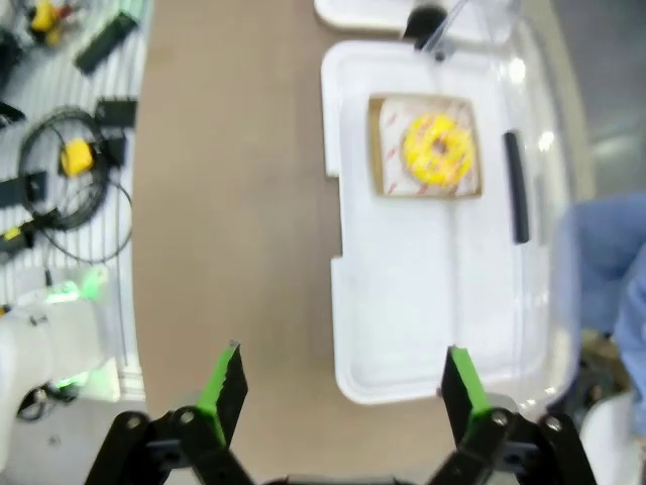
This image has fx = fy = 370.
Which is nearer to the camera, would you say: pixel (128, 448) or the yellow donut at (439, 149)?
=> Closer: pixel (128, 448)
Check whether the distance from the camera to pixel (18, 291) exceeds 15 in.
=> Yes.
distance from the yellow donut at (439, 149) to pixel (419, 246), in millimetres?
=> It's about 125 mm.
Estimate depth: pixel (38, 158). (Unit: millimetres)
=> 550 mm or so.
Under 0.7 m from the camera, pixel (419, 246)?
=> Yes.
